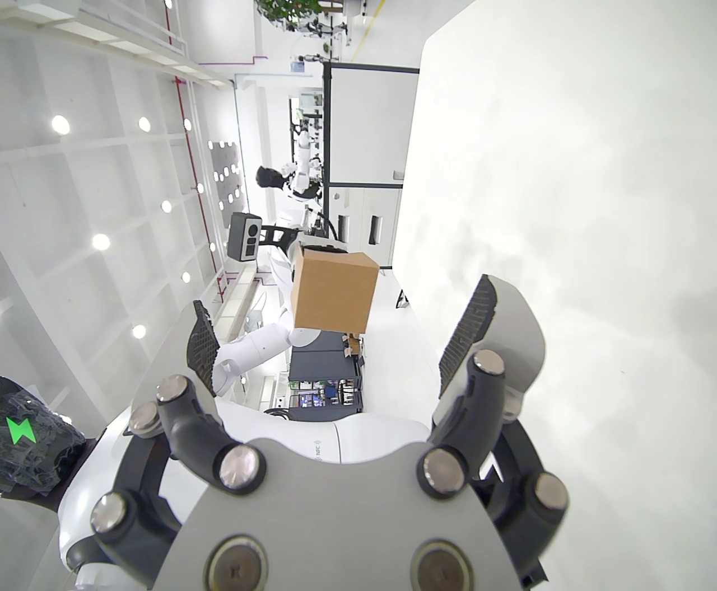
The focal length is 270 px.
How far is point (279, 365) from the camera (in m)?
5.945
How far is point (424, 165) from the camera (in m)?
0.602
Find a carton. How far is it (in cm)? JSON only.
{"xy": [333, 291], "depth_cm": 28.5}
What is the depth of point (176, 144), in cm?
573.8
